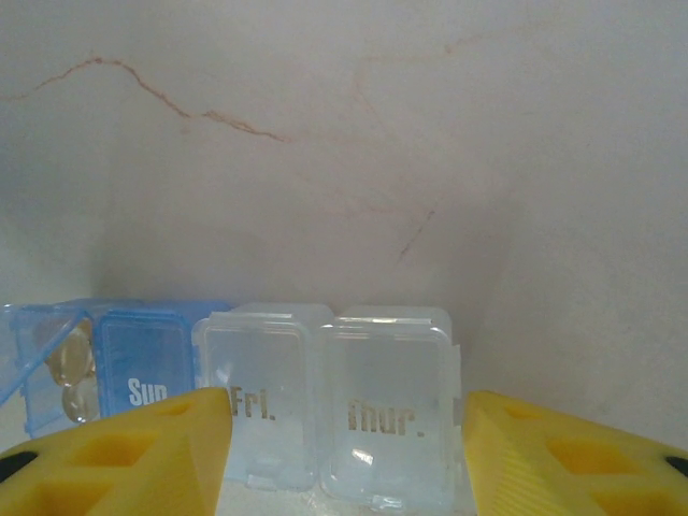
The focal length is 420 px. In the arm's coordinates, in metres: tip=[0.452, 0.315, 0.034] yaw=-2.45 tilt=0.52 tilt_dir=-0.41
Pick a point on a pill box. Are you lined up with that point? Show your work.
Pill box: pixel (323, 409)
Spot straight below the gripper: (347, 408)
Error right in the image ≈ -0.005 m
Error up in the image ≈ 0.002 m
Image right, in the arm's axes = (cos(yaw), sin(yaw)) = (cos(-2.45), sin(-2.45)) = (-0.770, -0.638)
Image up, in the arm's axes = (-sin(yaw), cos(yaw)) = (0.638, -0.770)
Move = error right × image right + error up × image up = -0.005 × (-0.770, -0.638) + 0.002 × (0.638, -0.770) = (0.005, 0.002) m
Goal = tip + move = (0.452, 0.315) + (0.005, 0.002) = (0.457, 0.317) m
Distance to move = √(0.005² + 0.002²) = 0.005 m
Lined up (within 0.02 m)? 0.005 < 0.02, so yes
